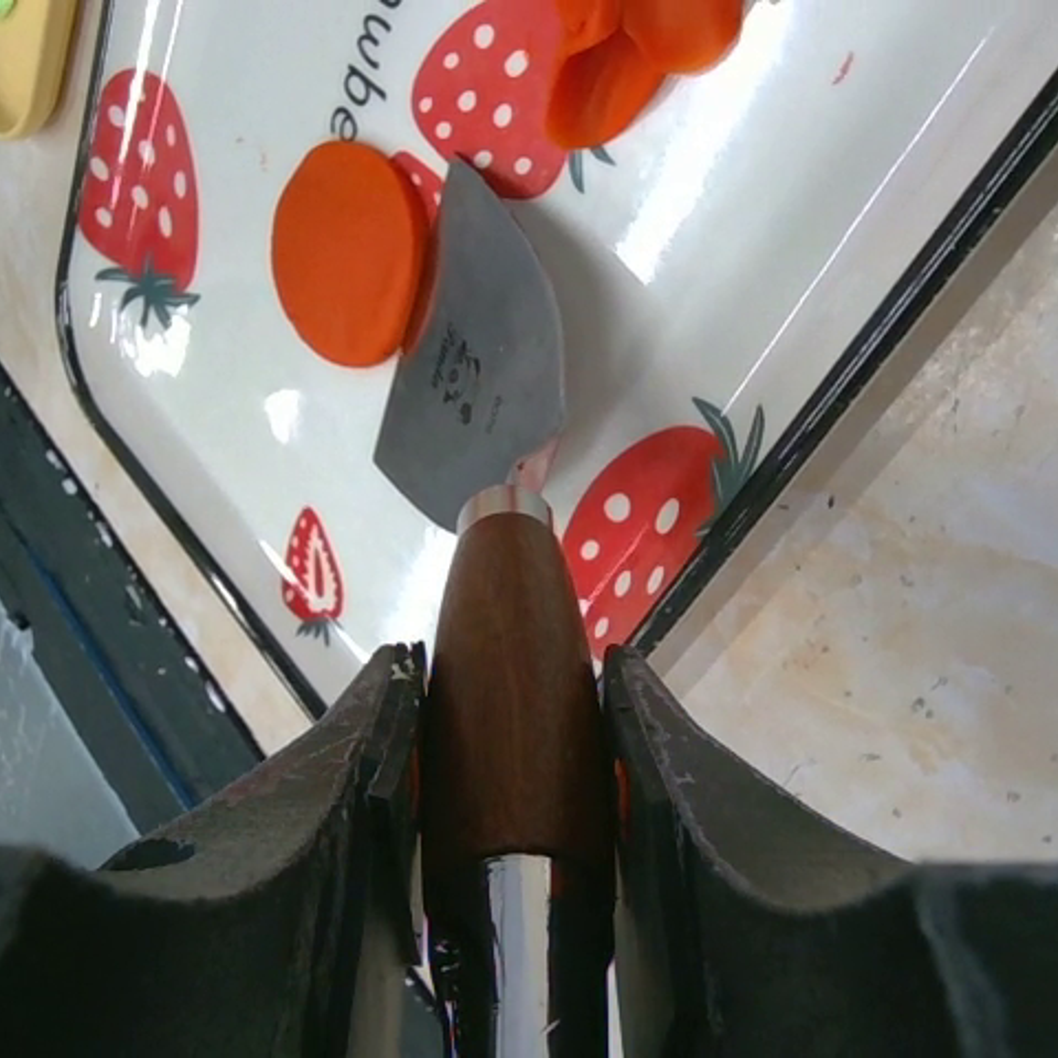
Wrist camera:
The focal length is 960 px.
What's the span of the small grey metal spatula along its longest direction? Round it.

8 centimetres

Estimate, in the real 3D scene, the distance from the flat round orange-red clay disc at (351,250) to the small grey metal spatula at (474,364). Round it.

6 centimetres

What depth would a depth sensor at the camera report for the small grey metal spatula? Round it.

25 centimetres

